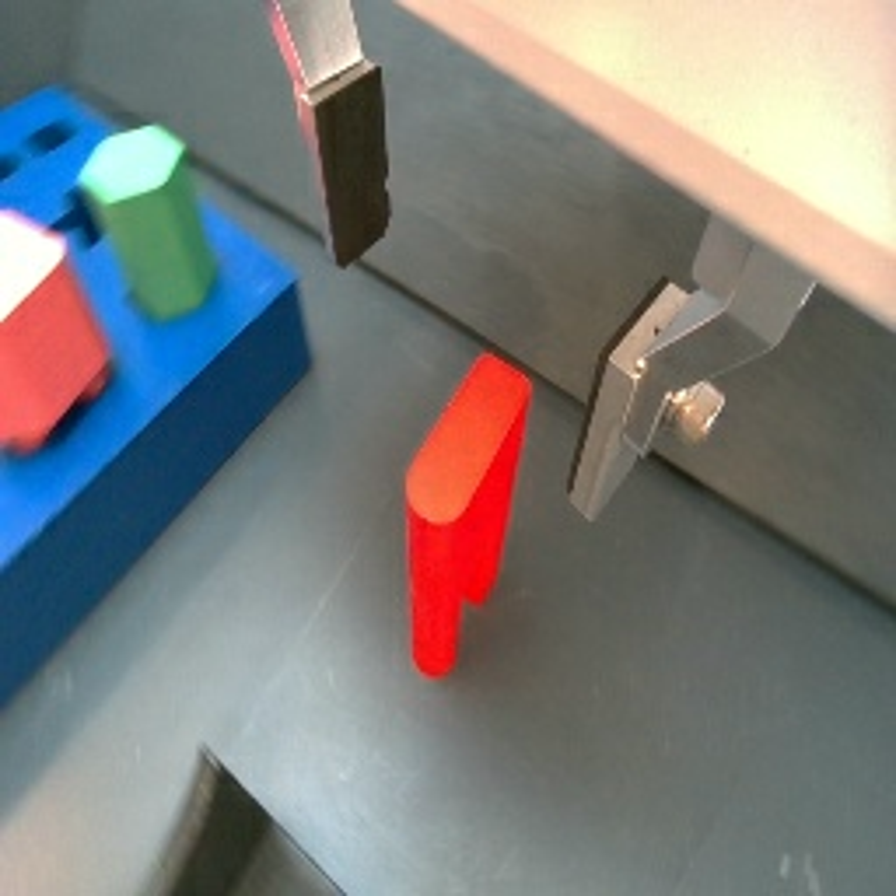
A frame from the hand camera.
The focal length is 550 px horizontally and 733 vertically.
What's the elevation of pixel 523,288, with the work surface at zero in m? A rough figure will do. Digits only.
0.03
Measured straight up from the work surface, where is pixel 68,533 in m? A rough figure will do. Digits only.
0.04
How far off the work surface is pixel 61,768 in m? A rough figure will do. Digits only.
0.00
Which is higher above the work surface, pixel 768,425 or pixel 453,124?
pixel 453,124
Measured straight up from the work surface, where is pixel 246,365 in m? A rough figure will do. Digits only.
0.03
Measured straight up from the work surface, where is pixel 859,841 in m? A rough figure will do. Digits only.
0.00
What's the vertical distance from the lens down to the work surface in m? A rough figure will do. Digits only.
0.24
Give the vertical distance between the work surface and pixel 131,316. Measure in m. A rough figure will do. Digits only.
0.05
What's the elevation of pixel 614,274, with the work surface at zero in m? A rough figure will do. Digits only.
0.05
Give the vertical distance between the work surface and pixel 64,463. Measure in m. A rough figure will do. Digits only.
0.05
